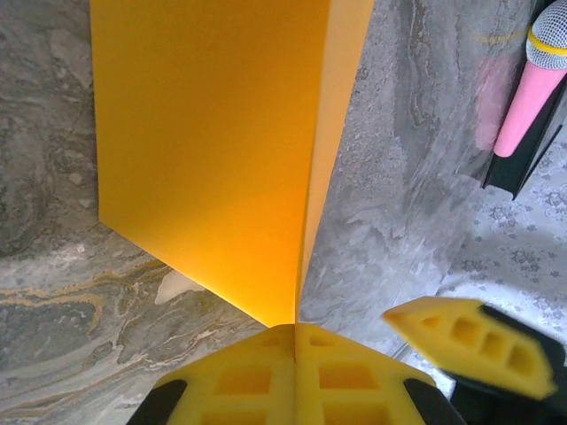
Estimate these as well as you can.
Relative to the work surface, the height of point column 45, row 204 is 0.0 centimeters.
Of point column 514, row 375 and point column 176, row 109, point column 176, row 109 is lower.
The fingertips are 4.7 centimeters off the work surface.
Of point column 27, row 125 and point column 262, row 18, point column 262, row 18 is higher.
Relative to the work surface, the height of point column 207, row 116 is 2.8 centimeters.
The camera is 8.1 centimeters above the work surface.
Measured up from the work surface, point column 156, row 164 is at 1.7 centimeters.
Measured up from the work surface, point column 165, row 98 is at 1.8 centimeters.
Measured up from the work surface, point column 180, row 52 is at 2.1 centimeters.
